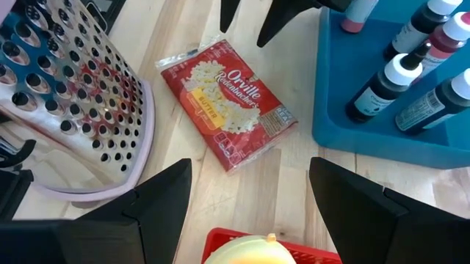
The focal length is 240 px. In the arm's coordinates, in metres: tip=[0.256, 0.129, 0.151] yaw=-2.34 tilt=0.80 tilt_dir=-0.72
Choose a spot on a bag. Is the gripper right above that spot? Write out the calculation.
Bag: pixel (228, 103)
Where the gripper would land: (251, 212)
Gap right in the image ≈ -0.025 m
Gap up in the image ≈ 0.125 m
Image right, in the arm's axes = (cos(yaw), sin(yaw)) = (cos(-2.34), sin(-2.34)) = (-0.696, -0.718)
Image up, in the arm's axes = (-sin(yaw), cos(yaw)) = (0.718, -0.696)
Move = gap right * image right + gap up * image up = -0.025 * (-0.696, -0.718) + 0.125 * (0.718, -0.696) = (0.107, -0.069) m
Goal = tip + move = (0.256, 0.129) + (0.107, -0.069) = (0.363, 0.060) m
Length of the move = sqrt(0.107^2 + (-0.069)^2) = 0.127 m
Lined up (within 0.02 m)? 0.127 >= 0.02, so no
